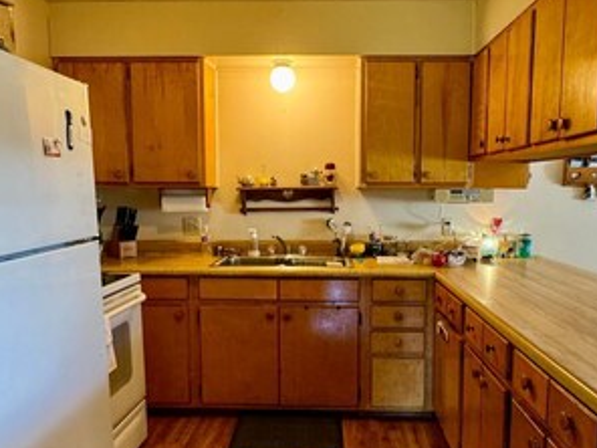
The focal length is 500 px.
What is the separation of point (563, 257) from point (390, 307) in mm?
1400

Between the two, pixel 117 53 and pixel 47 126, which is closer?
pixel 47 126

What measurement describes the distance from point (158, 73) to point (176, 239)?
110cm

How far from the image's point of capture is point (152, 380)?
3007mm

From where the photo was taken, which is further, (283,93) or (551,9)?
(283,93)

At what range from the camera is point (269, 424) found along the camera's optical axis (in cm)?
289

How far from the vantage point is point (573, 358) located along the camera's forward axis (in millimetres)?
1307

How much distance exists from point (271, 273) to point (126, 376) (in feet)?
3.10

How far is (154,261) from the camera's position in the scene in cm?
329

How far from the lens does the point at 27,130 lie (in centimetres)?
143

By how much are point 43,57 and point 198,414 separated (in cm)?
248

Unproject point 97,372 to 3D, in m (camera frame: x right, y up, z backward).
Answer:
(-0.72, -0.54, -1.81)

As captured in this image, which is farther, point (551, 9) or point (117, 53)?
point (117, 53)

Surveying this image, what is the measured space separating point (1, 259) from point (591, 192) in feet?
11.4

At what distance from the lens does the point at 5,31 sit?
2245 mm

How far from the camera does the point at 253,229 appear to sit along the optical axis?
3539mm

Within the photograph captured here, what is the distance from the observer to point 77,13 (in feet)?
11.2

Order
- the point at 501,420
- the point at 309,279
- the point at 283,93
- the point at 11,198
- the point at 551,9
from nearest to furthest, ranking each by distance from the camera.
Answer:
1. the point at 11,198
2. the point at 501,420
3. the point at 551,9
4. the point at 309,279
5. the point at 283,93

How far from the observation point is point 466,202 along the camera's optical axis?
3363 millimetres

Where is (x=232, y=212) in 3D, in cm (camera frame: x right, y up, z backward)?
(-45, 6, -356)

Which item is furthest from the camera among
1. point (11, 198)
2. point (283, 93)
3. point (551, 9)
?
point (283, 93)

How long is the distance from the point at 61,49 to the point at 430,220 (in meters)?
2.71

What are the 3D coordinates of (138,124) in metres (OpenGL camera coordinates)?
(-1.00, 0.61, -3.23)
